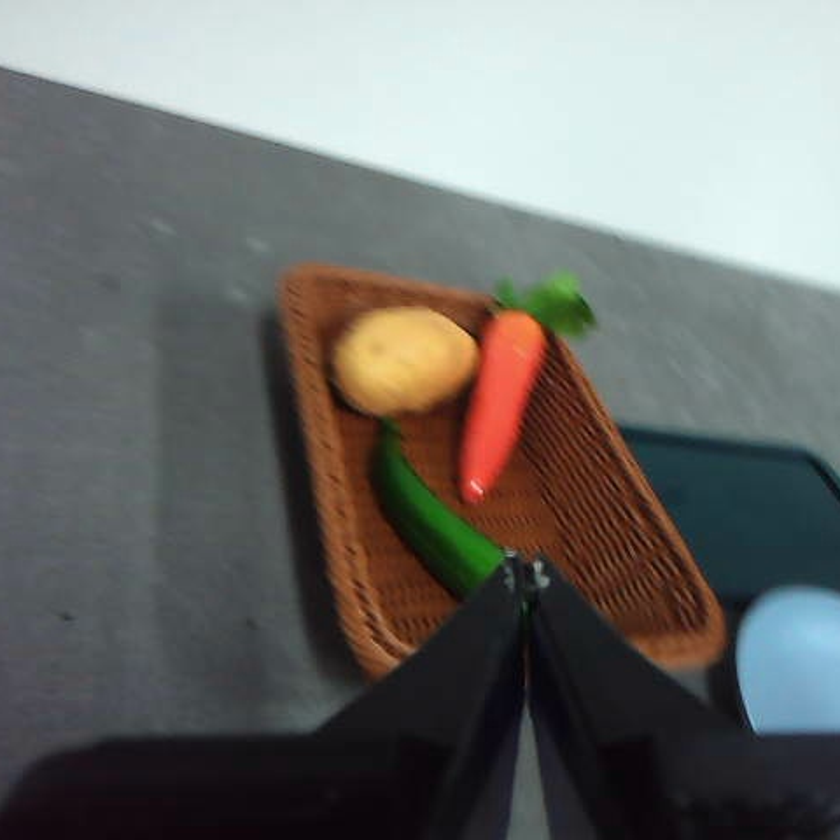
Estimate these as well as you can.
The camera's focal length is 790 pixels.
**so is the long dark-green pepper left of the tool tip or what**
yes

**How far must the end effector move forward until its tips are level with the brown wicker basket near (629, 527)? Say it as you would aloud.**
two hundred seventy-nine millimetres

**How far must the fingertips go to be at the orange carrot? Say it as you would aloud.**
three hundred forty-seven millimetres

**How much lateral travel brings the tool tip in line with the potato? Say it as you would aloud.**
left by seventy millimetres

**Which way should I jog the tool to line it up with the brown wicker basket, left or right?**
right

